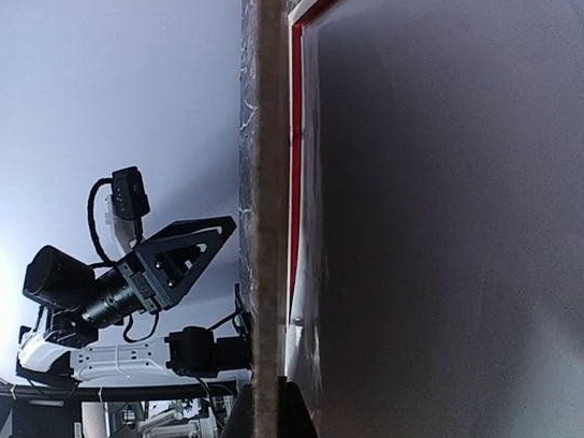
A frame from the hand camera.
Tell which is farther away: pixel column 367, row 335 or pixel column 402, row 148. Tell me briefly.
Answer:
Looks like pixel column 367, row 335.
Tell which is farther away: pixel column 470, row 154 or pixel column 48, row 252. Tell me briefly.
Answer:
Looks like pixel column 48, row 252.
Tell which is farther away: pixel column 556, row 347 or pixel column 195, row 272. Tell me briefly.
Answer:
Looks like pixel column 195, row 272.
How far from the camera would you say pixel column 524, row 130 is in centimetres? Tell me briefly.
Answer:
Depth: 12.1 cm.
